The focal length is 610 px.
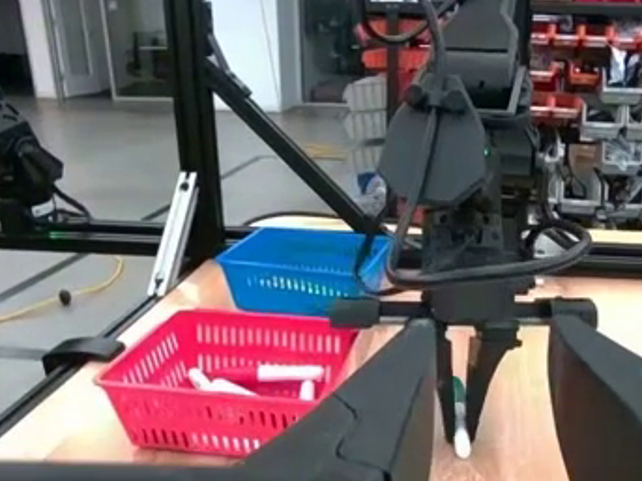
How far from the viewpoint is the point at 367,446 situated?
2.41 inches

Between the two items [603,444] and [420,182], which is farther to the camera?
[420,182]

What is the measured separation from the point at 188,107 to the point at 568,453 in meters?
0.673

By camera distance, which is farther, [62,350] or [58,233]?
[58,233]

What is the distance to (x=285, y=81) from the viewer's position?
529.5 cm

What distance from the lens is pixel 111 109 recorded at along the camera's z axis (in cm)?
565.6

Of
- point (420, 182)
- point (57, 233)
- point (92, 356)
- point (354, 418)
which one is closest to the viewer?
point (354, 418)

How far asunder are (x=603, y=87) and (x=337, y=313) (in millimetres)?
1946

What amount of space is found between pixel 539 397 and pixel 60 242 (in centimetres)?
62.3

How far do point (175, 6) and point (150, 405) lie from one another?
449 millimetres

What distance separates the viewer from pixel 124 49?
561.0 centimetres

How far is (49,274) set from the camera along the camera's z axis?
10.075 feet

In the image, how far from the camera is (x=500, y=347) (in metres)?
0.395

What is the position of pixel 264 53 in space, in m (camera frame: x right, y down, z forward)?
(-0.448, -1.584, 5.253)

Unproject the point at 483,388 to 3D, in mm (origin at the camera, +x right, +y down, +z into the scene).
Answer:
(115, 104, 413)

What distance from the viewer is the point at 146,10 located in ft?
18.004

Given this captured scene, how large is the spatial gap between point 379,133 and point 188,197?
2.159 m

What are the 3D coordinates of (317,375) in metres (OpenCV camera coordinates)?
(-0.001, 0.104, 0.475)

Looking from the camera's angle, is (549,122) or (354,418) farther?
(549,122)

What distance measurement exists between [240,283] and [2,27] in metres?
6.037

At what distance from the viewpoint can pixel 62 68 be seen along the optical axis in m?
5.653

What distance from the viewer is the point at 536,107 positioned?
215.1 cm

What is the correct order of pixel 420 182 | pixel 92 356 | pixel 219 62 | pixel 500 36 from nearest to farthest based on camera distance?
pixel 420 182
pixel 500 36
pixel 92 356
pixel 219 62
